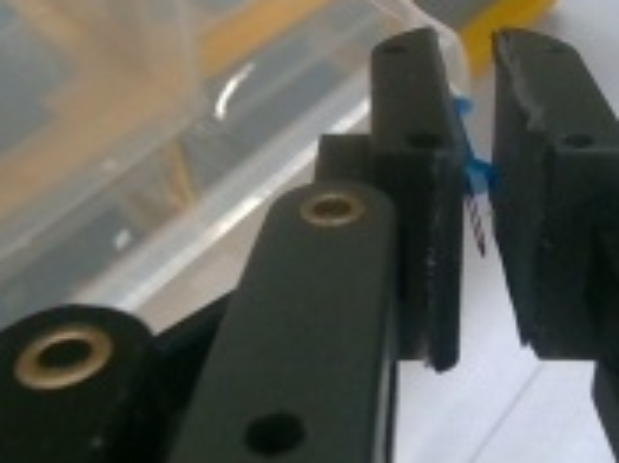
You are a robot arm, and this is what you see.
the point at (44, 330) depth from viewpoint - 2.7 inches.
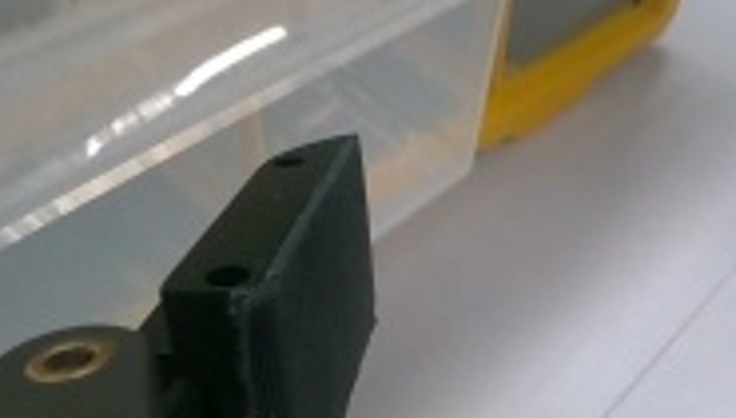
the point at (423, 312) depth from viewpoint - 12.8 inches.
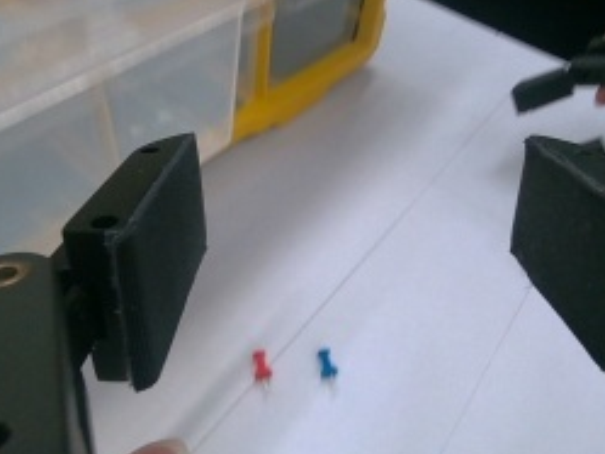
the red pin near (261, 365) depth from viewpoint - 10.5 inches.
